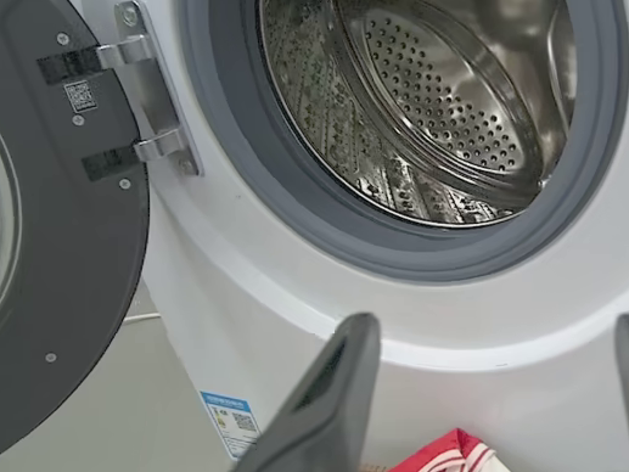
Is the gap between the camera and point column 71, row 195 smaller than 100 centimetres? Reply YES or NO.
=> YES
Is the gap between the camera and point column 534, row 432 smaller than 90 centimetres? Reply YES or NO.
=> YES
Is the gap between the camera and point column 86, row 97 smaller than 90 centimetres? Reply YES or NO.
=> YES
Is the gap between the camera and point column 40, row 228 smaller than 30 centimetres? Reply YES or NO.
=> NO
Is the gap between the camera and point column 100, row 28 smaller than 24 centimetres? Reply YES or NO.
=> NO
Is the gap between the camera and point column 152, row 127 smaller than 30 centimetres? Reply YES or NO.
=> NO
